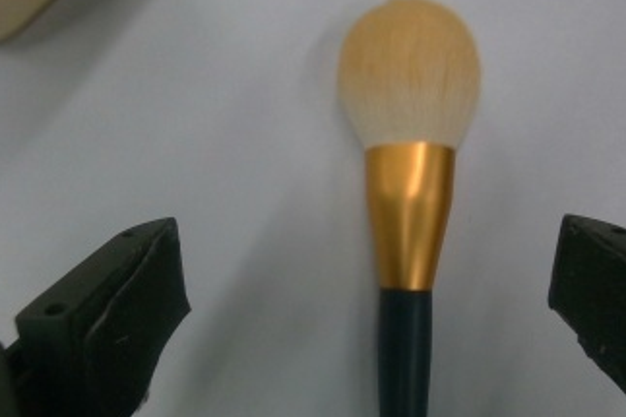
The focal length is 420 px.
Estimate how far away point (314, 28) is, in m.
0.159
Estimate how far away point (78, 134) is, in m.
0.146
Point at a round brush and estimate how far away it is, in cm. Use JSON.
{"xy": [409, 63], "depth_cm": 12.6}
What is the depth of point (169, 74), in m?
0.152
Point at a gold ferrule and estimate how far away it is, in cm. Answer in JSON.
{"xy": [409, 167], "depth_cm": 12.9}
